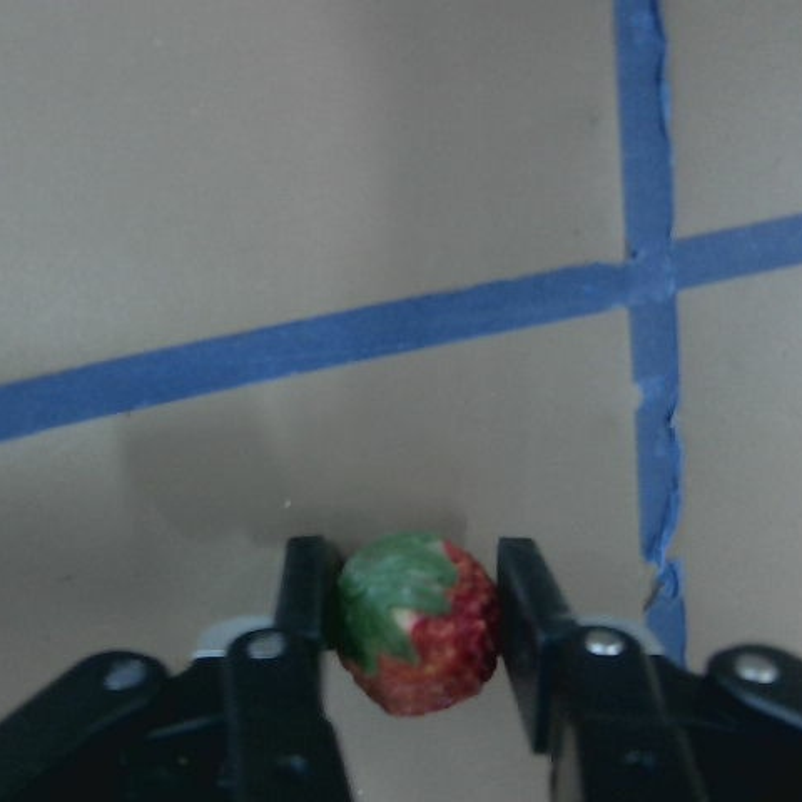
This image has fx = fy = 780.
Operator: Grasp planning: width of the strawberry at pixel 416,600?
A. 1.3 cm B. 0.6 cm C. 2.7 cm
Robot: C
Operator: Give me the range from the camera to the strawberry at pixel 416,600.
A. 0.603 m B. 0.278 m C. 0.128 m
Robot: C
